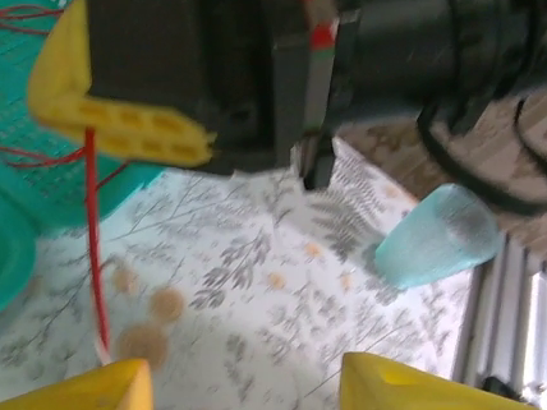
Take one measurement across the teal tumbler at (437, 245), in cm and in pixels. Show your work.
True span ≈ 6.6 cm
Edges: (408, 215), (460, 270)
Span in the image = √((460 - 408)² + (270 - 215)²) = 76 px
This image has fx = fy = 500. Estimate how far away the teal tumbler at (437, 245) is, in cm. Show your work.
Distance from the camera = focal length × true span / span in the image = 500 × 6.6 / 76 = 43.4 cm
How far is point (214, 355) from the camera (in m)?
0.386
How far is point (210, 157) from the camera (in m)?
0.163
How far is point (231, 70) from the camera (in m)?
0.139
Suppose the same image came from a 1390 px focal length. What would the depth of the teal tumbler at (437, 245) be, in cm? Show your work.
Distance from the camera = focal length × true span / span in the image = 1390 × 6.6 / 76 = 120.7 cm
